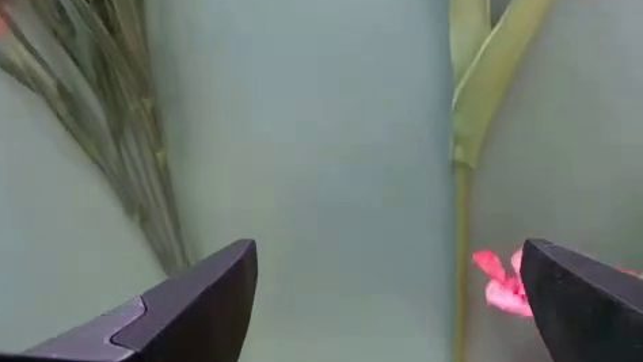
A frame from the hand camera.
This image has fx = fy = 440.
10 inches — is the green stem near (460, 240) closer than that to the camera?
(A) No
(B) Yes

B

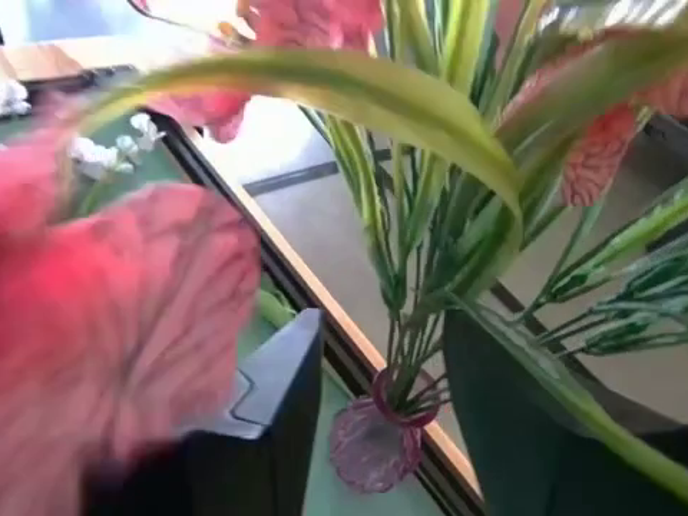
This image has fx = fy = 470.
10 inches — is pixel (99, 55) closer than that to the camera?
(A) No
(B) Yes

A

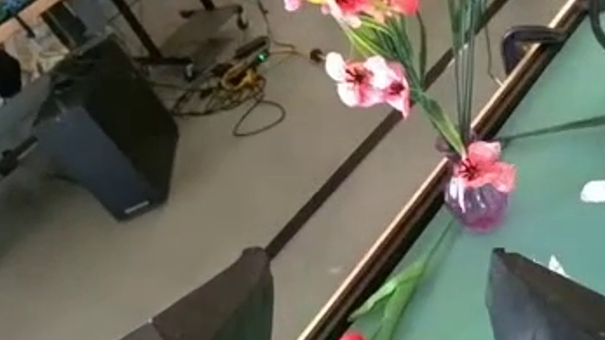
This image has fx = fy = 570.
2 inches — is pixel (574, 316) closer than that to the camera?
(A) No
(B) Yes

A

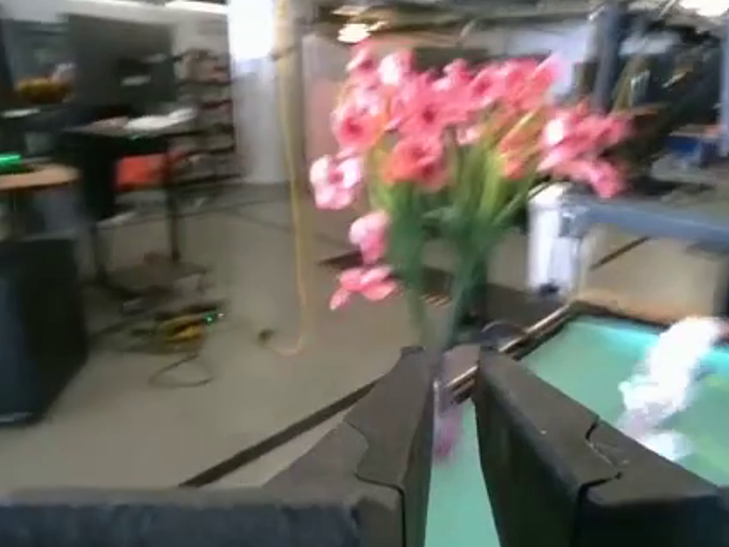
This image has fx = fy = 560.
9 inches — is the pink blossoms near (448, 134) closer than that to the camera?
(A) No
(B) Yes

A

